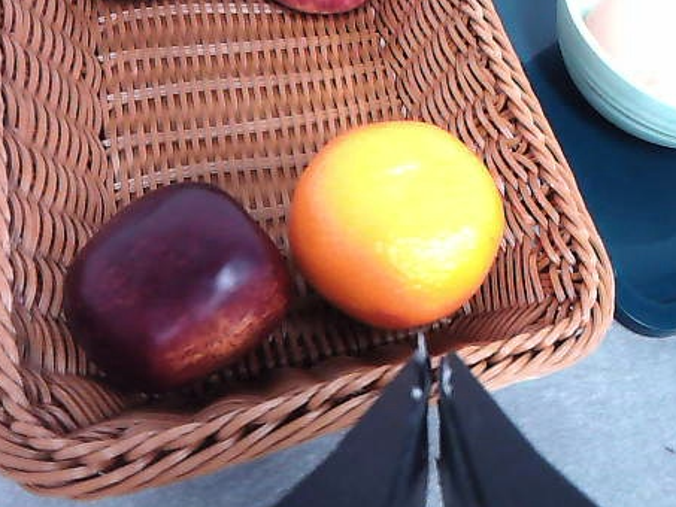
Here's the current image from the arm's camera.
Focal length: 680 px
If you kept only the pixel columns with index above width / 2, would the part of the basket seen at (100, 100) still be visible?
no
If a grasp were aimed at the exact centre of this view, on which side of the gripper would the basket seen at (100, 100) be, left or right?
left
